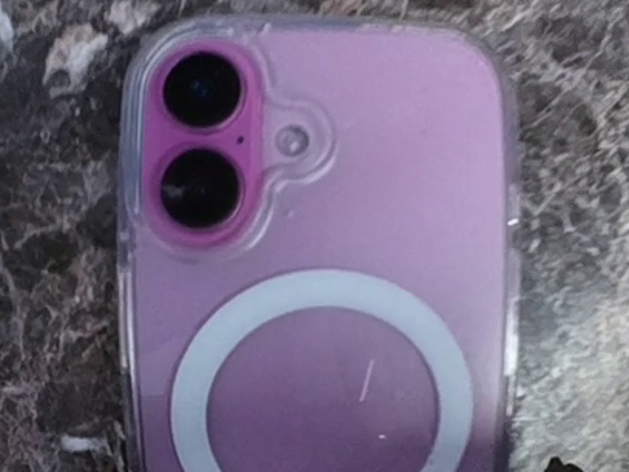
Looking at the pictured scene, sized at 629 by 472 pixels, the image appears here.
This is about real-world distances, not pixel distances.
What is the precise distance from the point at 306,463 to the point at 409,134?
2.50 inches

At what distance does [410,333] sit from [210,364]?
0.037 m

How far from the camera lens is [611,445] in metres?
0.107

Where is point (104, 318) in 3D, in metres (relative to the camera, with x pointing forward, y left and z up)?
(0.100, 0.042, -0.017)

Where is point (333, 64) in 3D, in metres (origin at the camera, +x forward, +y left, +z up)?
(0.093, -0.004, 0.031)

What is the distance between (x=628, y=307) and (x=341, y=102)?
0.080 metres

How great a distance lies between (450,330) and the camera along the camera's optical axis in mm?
95

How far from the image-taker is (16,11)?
9.8cm

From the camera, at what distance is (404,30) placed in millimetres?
95

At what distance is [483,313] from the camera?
0.096 m

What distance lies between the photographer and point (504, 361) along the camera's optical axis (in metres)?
0.097

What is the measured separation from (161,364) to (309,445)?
0.031 metres

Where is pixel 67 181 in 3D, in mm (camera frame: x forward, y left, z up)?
(99, 50, 11)

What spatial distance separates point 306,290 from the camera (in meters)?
0.093

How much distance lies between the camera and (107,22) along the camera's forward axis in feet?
0.327

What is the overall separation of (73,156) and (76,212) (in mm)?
11

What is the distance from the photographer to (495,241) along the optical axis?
3.78 inches

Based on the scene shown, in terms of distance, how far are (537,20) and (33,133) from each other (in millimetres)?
113
